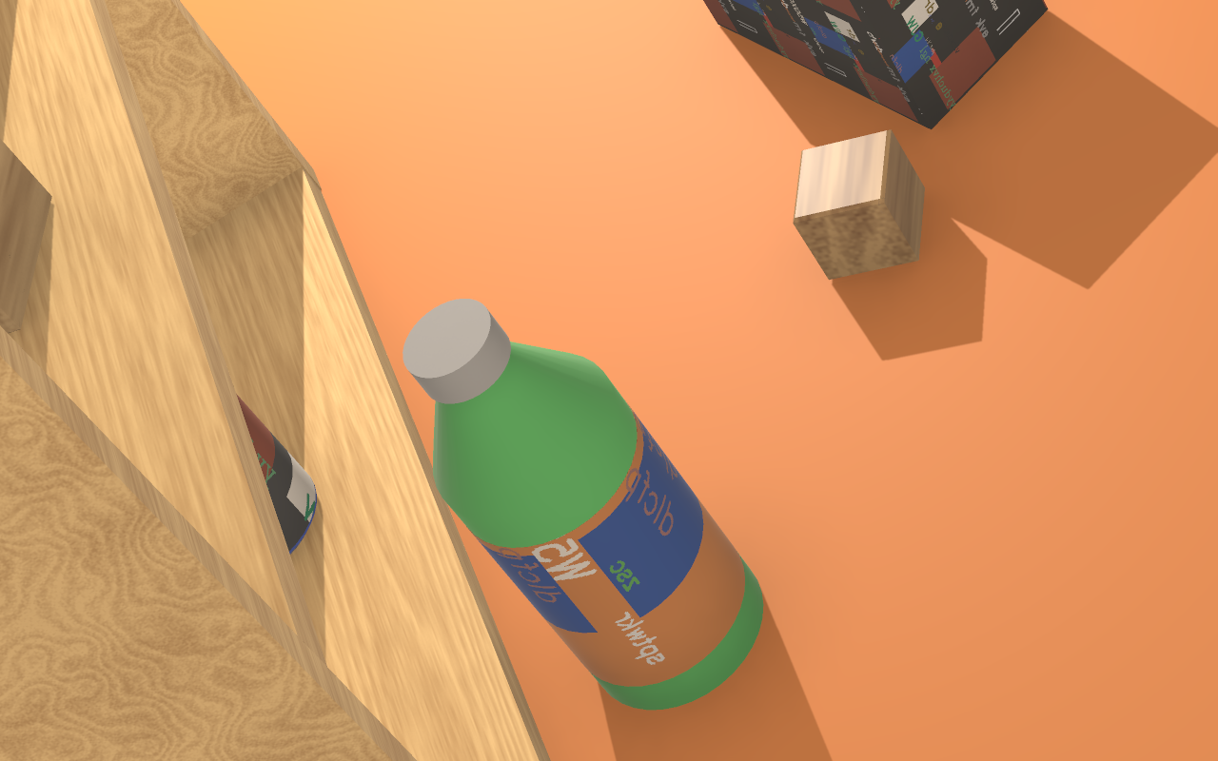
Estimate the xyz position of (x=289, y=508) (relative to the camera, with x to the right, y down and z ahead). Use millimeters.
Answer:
(-116, 46, 1059)

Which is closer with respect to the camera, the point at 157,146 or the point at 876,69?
the point at 876,69

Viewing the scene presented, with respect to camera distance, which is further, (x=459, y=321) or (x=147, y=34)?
(x=147, y=34)

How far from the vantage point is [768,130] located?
1117 millimetres

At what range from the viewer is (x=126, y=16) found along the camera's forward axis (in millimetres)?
1143

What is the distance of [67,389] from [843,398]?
284 millimetres

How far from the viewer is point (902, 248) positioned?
1032mm

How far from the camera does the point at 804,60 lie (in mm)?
1123

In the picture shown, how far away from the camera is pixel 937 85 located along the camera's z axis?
106.8 centimetres

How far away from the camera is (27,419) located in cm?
66.4

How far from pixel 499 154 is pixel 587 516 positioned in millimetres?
321

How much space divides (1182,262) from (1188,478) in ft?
0.30

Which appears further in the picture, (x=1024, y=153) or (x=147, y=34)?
(x=147, y=34)

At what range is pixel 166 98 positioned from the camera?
3.845 ft

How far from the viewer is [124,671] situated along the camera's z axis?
72.2 cm

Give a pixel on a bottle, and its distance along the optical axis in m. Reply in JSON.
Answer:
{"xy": [582, 510], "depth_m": 0.892}

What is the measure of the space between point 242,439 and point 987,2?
37.4 cm

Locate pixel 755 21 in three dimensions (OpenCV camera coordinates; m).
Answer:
(0.057, -0.139, 1.131)
